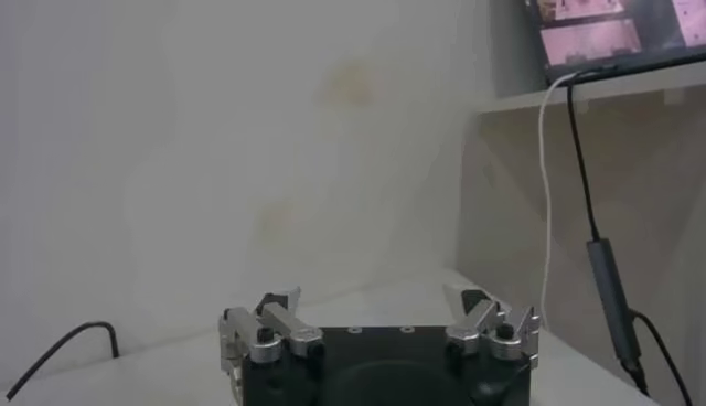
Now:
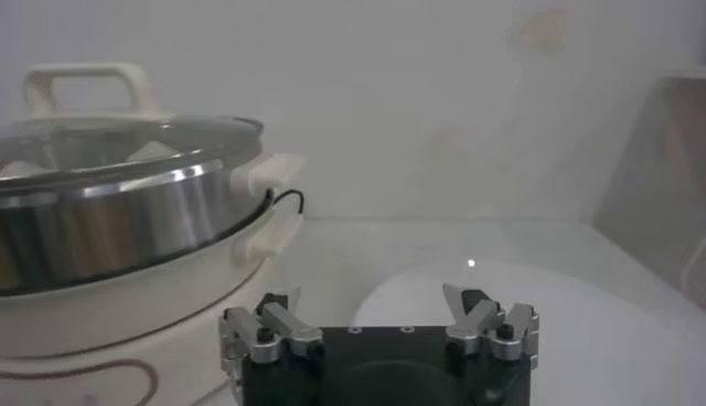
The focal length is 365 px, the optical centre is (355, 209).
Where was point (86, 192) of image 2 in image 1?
out of view
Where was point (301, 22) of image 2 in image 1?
[59, 111]
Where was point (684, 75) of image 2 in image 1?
[486, 112]
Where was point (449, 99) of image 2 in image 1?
[270, 171]
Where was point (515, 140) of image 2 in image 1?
[355, 201]
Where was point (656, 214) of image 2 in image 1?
[510, 244]
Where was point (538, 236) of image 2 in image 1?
[404, 300]
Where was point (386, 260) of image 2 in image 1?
[220, 389]
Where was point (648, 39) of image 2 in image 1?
[447, 84]
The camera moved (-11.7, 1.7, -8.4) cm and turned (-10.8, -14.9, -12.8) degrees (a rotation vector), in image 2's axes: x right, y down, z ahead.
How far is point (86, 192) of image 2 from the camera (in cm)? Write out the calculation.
In image 1: out of view, so can't triangulate
Depth by eye ≈ 24.3 cm
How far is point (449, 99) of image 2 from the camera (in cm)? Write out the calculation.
In image 1: (270, 171)
Lens distortion: small
With the camera's turn undone = (270, 171) rotated by (10.8, 14.9, 12.8) degrees = (383, 93)
Disparity in x = 383 − 449 = -66 px
Pixels from centre = 383 − 355 = 28 px
Depth = (focal length × move right − pixels from centre × move ahead) ÷ disparity = (365 × (-11.7) − 28 × (-8.4)) ÷ (-66) = (-4270.5 − (-235.2)) ÷ (-66) = -4035.3 ÷ (-66) = 61.1 cm
